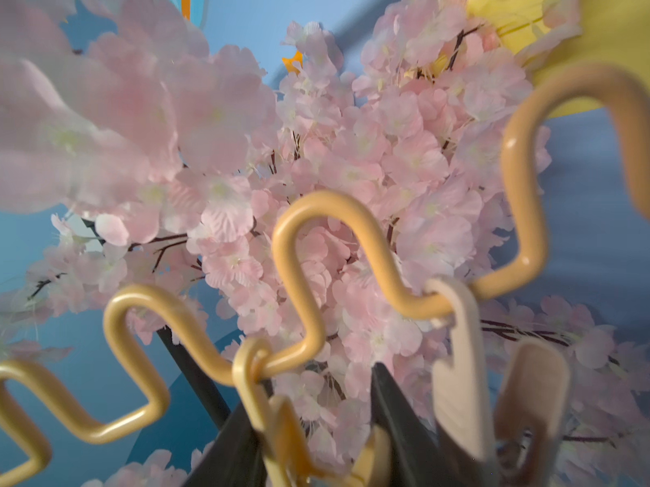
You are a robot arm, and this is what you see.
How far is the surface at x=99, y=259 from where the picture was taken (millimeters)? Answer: Around 212 millimeters.
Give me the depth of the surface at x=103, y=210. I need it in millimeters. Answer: I'd estimate 90 millimeters.
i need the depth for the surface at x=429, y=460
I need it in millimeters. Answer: The camera is 65 millimeters from the surface at x=429, y=460.
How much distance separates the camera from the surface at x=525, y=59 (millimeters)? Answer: About 177 millimeters.
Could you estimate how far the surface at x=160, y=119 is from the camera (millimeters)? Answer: Roughly 89 millimeters.
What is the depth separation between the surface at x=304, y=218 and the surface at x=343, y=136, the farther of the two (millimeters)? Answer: Something like 126 millimeters.
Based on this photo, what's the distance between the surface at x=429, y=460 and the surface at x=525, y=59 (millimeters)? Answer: Best guess: 221 millimeters.
